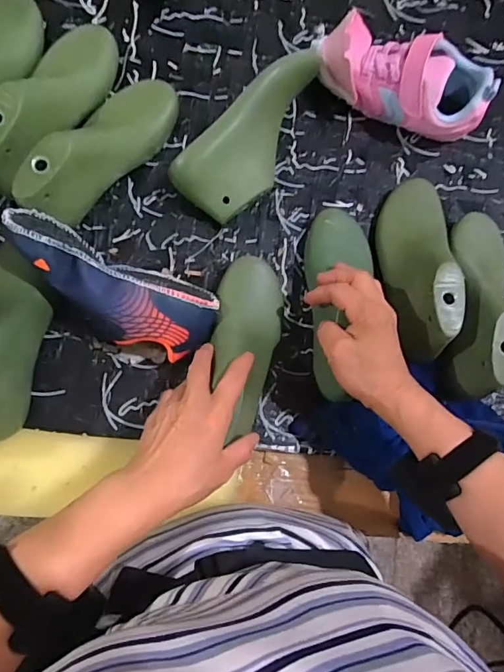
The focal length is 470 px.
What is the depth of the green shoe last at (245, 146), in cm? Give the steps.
Opposite edges: (321, 60), (186, 198)
Physical size ≈ 20.6 cm
Apparent size = sqrt((321 - 186)^2 + (198 - 60)^2) = 193 px
Distance from the camera = focal length * physical size / apparent size = 470 * 20.6 / 193 = 50.2 cm
